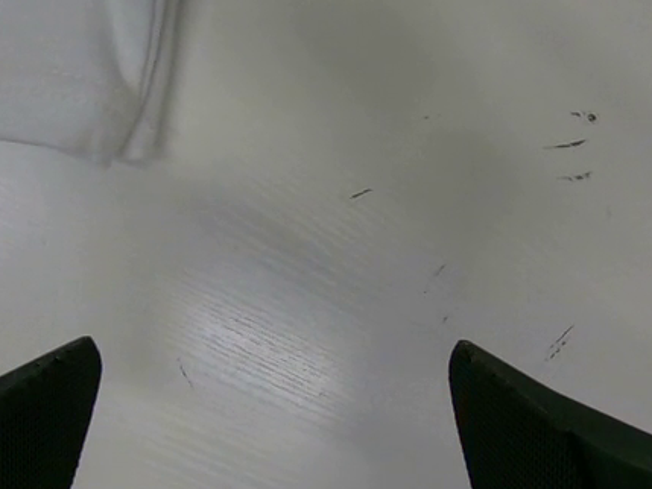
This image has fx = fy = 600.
Q1. Determine the distance from the surface at (309, 406) to the surface at (439, 239). Measure in inches.
A1. 3.5 in

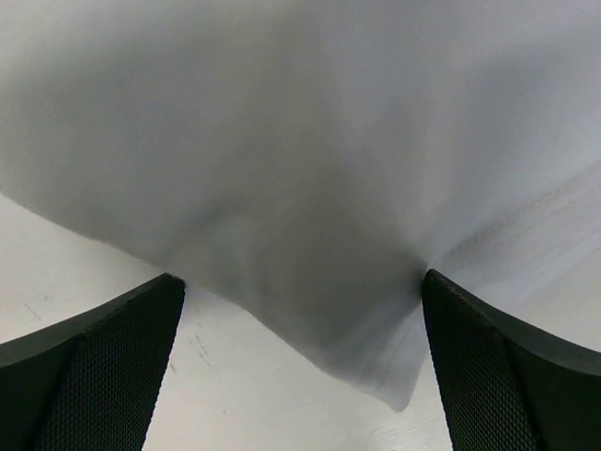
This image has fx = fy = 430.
Q2. Determine the distance from the surface at (376, 394) to the clothing seen at (329, 236). Measure in inches.
A2. 3.7 in

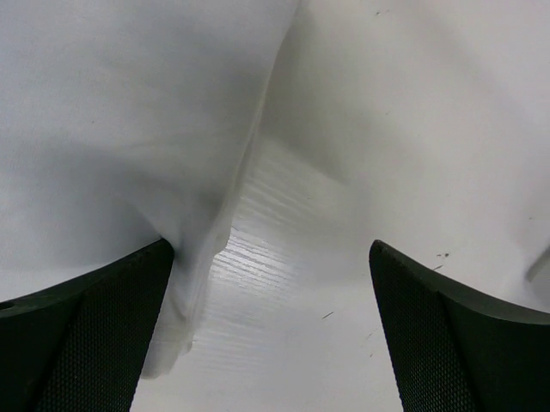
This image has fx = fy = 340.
Q3. Determine the distance from the surface at (352, 83) to the clothing seen at (120, 147). Measure in inches.
A3. 3.9 in

